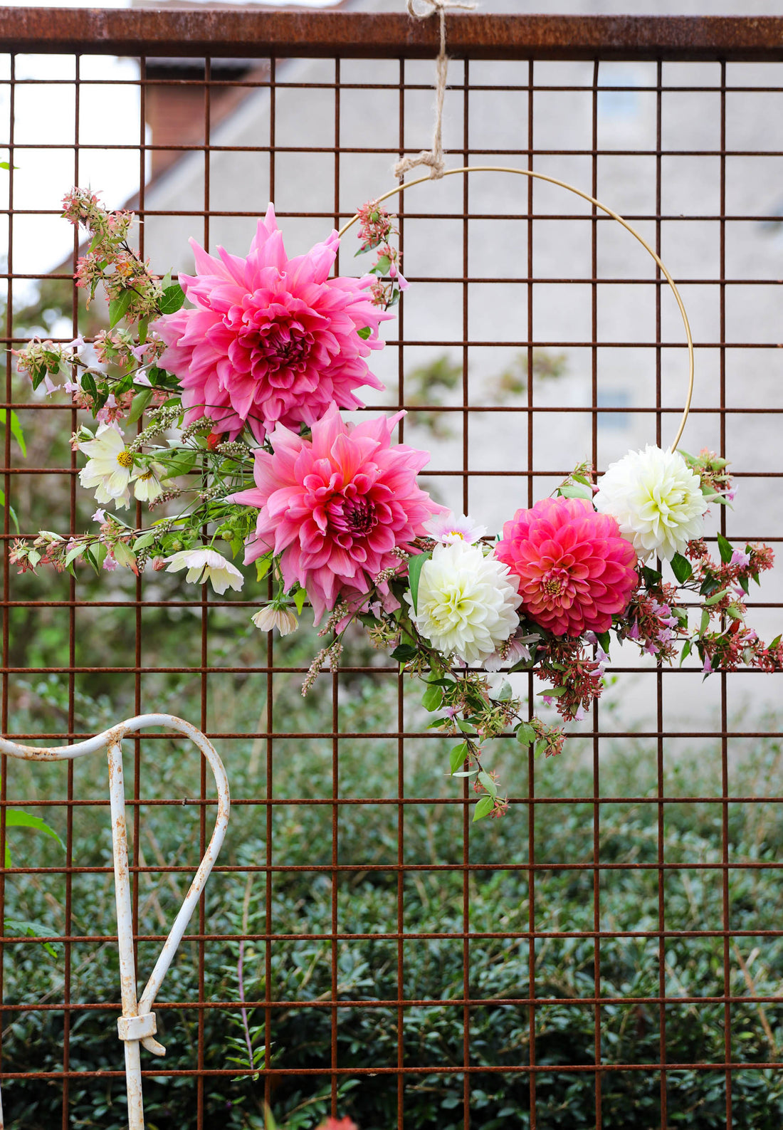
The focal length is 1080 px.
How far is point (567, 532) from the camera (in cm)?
69.3
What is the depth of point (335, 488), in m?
0.661
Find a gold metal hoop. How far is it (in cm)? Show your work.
Pixel: (592, 202)
Endpoints: (446, 169), (690, 335)
Size in pixels = √((690 − 446)² + (335 − 169)²) = 295 px
True size ≈ 21.0 cm
Distance from the camera = focal length × true size ÷ size in pixels = 1080 × 21.0 ÷ 295 = 76.9 cm
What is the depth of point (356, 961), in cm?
103.1
